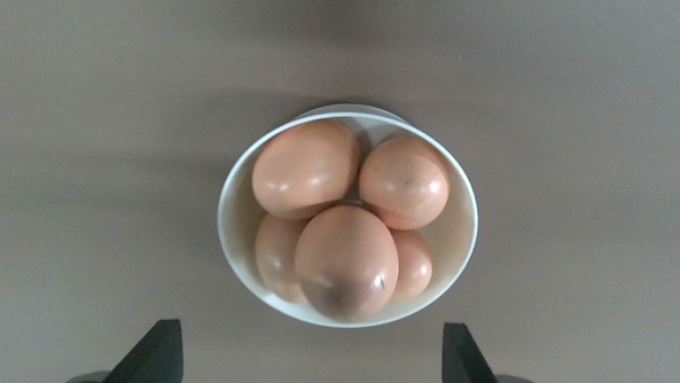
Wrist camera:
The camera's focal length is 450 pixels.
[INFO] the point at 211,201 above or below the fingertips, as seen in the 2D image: Above
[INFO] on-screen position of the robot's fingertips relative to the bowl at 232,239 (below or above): Below
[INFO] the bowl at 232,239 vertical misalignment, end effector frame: Up: 0.9 inches
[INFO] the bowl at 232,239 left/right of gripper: Left
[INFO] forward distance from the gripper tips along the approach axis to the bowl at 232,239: 2.0 inches
